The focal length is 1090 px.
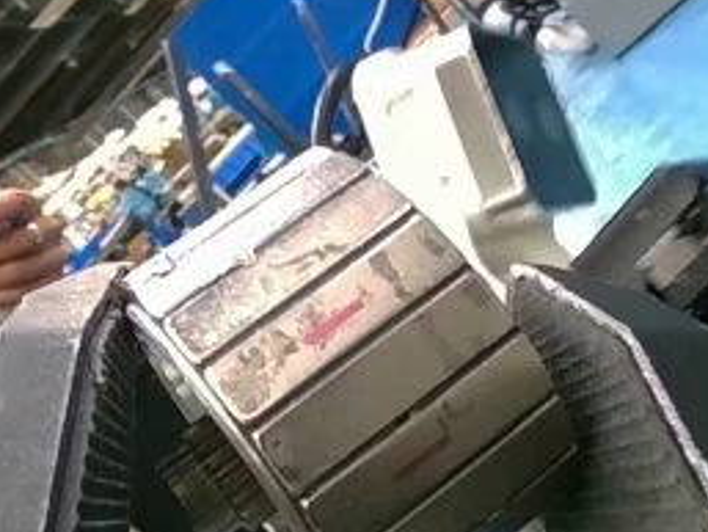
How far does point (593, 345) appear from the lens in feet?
0.299

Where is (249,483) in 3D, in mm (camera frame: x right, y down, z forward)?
(-9, 18, 89)

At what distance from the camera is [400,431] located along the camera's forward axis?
8.7 cm

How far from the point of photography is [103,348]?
0.091 meters

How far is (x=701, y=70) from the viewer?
0.700m

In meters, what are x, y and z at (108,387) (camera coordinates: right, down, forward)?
(-0.020, 0.010, 0.088)

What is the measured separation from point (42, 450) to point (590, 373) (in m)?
0.045

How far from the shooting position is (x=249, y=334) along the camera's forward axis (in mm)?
92

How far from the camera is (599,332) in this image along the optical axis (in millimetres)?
91

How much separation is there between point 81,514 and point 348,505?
0.023m

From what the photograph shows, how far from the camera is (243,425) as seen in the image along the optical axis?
0.286ft

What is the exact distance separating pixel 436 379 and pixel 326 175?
26 millimetres

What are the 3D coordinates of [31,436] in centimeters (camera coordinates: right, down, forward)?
(-2.2, 1.2, 7.4)

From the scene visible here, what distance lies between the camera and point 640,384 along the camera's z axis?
8.3 cm

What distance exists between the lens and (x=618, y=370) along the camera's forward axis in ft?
0.285

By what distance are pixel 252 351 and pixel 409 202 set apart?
0.021 metres

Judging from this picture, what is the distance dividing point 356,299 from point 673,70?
698mm
